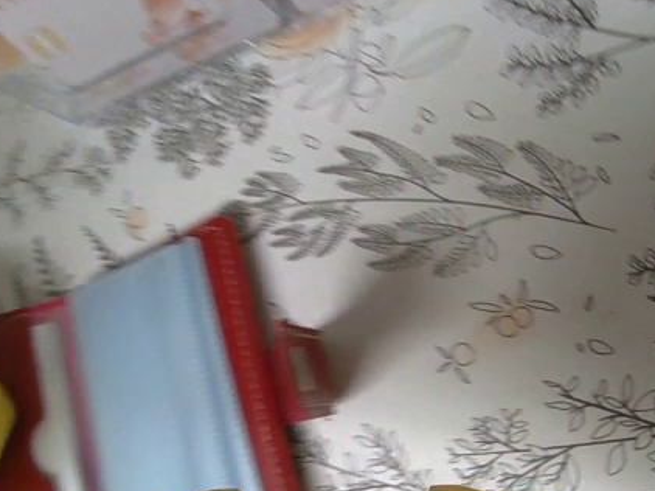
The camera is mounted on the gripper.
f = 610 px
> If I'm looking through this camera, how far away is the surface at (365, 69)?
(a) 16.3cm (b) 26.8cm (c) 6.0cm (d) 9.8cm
a
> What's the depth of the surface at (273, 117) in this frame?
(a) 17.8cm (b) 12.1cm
a
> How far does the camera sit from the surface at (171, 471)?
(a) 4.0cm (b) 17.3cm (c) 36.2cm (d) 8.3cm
b
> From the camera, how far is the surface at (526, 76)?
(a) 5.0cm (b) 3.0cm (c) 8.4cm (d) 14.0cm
d
